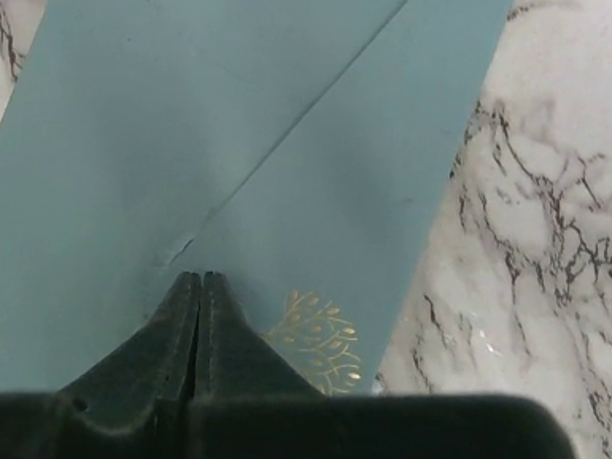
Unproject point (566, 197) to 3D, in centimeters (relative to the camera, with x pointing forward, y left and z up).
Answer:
(16.1, -6.3, 0.8)

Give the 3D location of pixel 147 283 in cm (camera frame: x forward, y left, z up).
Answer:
(15.2, 4.0, -1.3)

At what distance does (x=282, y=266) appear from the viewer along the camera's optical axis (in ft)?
0.501

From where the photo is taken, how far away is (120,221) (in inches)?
6.00

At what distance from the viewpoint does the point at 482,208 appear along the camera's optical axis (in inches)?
6.27

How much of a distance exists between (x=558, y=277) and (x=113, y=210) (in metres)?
0.111

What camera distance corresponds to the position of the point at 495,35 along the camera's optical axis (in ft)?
0.514

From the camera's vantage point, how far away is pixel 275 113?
6.04 inches

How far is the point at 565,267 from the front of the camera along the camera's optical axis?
0.526 feet

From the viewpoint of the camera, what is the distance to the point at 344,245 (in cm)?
15.4

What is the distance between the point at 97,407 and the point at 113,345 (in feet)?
0.275

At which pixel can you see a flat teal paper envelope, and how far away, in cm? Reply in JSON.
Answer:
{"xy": [194, 108], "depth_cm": 15.3}

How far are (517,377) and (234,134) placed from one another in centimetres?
9.1

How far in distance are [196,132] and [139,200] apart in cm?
2.2

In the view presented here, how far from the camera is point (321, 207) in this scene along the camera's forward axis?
0.153 meters
